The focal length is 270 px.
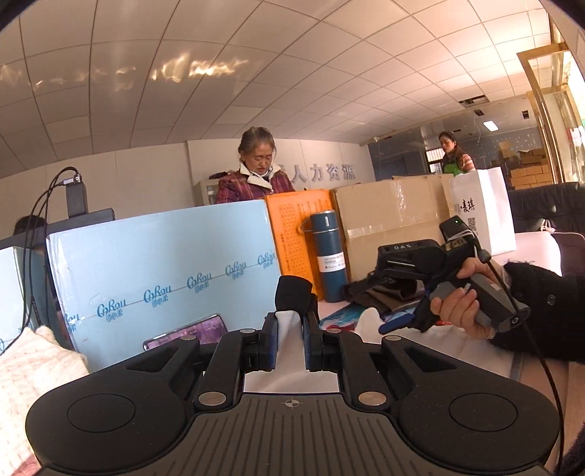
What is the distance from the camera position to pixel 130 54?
1.562m

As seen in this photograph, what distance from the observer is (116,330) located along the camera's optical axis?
369 millimetres

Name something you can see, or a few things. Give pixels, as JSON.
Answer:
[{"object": "white garment", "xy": [288, 325]}]

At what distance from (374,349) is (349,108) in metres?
4.676

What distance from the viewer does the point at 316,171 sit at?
17.857ft

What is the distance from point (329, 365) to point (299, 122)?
483.4 cm

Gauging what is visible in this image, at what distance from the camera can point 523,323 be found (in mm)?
211

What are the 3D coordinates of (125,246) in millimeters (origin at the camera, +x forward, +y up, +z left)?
(398, 11, 282)

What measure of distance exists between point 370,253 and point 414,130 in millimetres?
5899

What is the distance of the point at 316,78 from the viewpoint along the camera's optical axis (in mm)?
2924

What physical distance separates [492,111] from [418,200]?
535.3 centimetres

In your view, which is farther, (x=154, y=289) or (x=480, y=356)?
(x=154, y=289)

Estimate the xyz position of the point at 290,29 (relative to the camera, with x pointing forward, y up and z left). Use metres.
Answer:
(1.855, 2.018, 0.033)

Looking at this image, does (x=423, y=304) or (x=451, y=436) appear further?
(x=423, y=304)

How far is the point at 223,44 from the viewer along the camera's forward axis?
189.3 cm

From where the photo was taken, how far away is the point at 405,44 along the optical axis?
7.197 ft

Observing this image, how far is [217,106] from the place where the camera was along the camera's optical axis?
314.6 cm

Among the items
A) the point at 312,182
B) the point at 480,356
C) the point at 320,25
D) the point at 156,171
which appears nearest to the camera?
the point at 480,356
